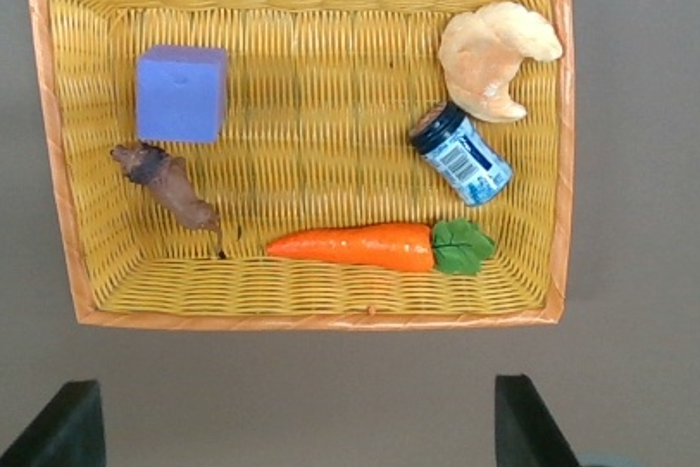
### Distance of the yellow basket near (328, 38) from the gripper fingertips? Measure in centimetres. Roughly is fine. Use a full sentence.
Distance from the claw tips to the yellow basket near (328, 38) is estimated at 41 cm.

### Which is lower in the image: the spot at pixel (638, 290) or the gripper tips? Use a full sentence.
The gripper tips are lower in the image.

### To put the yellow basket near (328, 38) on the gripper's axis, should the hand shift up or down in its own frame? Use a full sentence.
For pointing at the yellow basket near (328, 38), the required vertical shift in the end effector's frame is up.

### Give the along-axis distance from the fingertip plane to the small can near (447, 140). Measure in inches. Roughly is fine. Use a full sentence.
The small can near (447, 140) lies ahead of the gripper tips, along the gripper axis, by 14 in.

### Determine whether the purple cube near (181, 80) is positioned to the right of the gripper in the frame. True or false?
False

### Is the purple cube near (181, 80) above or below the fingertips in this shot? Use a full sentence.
The purple cube near (181, 80) appears above the fingertips in the shot.

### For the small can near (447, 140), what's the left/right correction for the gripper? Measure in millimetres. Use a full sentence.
For the fingers to line up with the small can near (447, 140), the hand should shift 93 mm right.

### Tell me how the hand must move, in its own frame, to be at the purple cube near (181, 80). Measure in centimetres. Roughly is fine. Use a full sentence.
In the end effector's own frame, reaching the purple cube near (181, 80) takes a move of 11 cm left, 7 cm up and 34 cm forward.

